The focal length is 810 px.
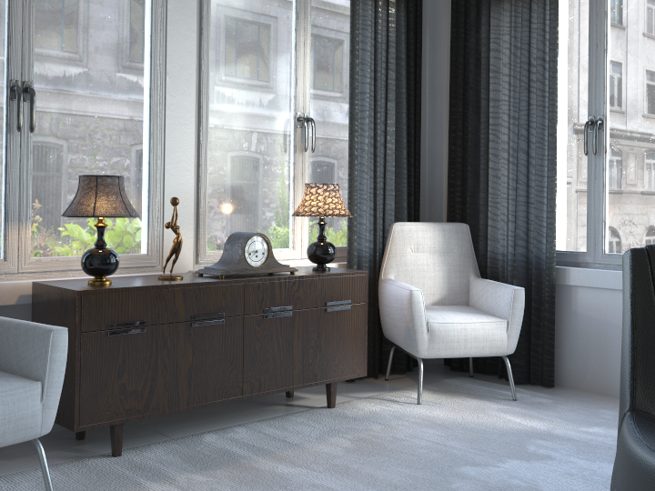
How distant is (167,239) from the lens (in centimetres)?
356

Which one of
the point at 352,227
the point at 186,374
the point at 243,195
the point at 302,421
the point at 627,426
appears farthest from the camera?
the point at 352,227

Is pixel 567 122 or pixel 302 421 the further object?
pixel 567 122

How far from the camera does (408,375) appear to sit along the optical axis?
172 inches

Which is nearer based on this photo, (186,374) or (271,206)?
(186,374)

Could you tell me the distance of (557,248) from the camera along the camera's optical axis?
13.8 ft

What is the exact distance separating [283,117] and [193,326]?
133 centimetres

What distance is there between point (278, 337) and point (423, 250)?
117 cm

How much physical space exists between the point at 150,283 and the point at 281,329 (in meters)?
0.62

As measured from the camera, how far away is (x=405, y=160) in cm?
432

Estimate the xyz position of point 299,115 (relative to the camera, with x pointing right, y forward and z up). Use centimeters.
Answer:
(-14, 401, 65)

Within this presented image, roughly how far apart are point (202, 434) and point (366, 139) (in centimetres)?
173

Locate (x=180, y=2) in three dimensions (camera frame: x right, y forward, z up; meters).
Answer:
(-0.65, 3.53, 1.08)

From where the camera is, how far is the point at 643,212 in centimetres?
384

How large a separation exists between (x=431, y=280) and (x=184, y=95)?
5.25 feet

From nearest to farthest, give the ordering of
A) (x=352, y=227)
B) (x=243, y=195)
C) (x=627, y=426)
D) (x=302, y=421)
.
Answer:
(x=627, y=426)
(x=302, y=421)
(x=243, y=195)
(x=352, y=227)

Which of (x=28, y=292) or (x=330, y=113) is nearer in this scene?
(x=28, y=292)

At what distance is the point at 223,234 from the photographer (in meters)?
3.78

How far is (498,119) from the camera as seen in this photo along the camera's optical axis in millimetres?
4268

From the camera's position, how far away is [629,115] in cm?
387

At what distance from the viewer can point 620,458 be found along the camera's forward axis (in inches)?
70.2

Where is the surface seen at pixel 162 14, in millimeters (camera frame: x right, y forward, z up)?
(-722, 3480, 1011)

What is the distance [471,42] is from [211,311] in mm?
2201
